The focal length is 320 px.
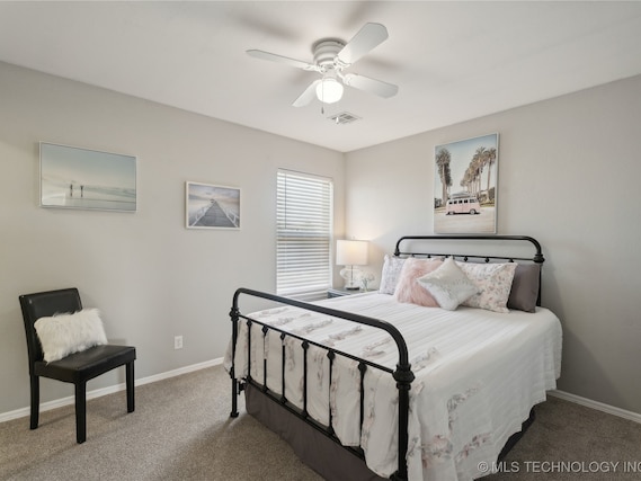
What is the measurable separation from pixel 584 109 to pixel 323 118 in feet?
7.33

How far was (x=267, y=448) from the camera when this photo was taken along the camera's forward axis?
6.60 feet

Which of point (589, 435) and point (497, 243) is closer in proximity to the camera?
point (589, 435)

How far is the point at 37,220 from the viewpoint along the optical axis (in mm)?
2406

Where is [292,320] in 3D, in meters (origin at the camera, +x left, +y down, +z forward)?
(0.20, 0.57, 2.28)

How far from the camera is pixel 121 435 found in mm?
2145

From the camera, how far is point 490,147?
3082 millimetres

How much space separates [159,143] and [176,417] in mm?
2324

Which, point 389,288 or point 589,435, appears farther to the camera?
point 389,288

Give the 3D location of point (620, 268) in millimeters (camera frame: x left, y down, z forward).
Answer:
(-2285, 214, 2413)

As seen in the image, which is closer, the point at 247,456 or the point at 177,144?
the point at 247,456

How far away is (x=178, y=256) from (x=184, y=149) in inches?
41.0

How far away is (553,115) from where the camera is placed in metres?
2.72

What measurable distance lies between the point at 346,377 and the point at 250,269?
226cm

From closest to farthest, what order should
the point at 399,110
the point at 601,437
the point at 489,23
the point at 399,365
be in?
the point at 399,365 < the point at 489,23 < the point at 601,437 < the point at 399,110

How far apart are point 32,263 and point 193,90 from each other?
5.92 ft

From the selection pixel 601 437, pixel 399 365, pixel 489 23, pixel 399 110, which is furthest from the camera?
pixel 399 110

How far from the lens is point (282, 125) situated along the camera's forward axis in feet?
11.5

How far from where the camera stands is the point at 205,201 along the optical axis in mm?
3247

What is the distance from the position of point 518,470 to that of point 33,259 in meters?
3.51

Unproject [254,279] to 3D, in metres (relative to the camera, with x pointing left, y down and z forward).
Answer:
(0.75, 0.45, 3.63)

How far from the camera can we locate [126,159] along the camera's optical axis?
9.11 ft

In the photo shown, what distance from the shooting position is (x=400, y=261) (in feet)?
11.3
